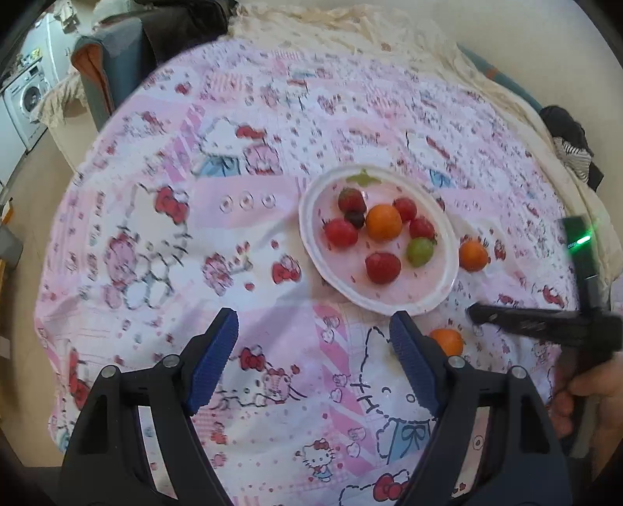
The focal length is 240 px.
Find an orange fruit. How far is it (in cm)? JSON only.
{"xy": [384, 222], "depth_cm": 24.3}
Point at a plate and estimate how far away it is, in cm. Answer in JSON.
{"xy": [418, 290], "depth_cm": 24.2}
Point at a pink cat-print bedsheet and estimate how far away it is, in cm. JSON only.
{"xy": [176, 222], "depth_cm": 20.9}
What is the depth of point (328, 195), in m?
0.274
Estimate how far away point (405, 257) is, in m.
0.268
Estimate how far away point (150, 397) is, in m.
0.051
